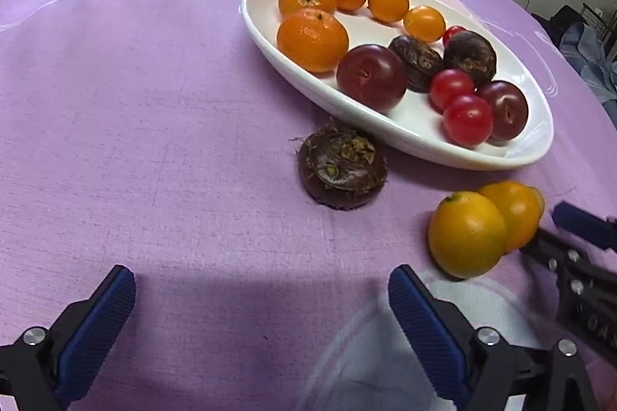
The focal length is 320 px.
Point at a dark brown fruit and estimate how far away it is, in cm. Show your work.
Pixel: (343, 168)
Endpoints: (300, 148), (380, 188)
Apparent span = sqrt((380 - 300)^2 + (188 - 148)^2) = 89 px
Physical span ≈ 4.1 cm
Distance from the camera = focal length * physical span / apparent span = 320 * 4.1 / 89 = 14.7 cm
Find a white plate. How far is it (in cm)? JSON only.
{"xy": [421, 140], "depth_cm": 12.9}
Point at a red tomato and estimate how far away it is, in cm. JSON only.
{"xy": [453, 83], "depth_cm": 16.8}
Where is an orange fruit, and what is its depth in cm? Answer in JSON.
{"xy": [468, 232], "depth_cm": 11.2}
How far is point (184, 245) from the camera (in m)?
0.130
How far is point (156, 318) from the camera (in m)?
0.111
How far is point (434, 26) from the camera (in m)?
0.228
